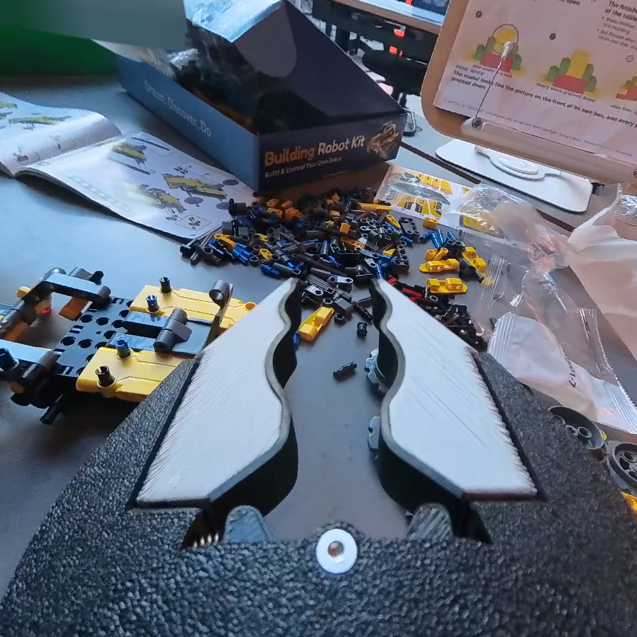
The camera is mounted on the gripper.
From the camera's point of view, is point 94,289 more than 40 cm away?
No.
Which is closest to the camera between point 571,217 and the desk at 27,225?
The desk at 27,225 is closest.
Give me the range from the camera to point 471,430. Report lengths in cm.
Estimated at 7.3 cm.
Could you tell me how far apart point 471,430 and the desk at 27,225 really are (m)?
Best guess: 0.341 m.
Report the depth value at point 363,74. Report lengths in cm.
About 37.0 cm.
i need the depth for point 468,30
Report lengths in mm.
Depth: 407 mm.
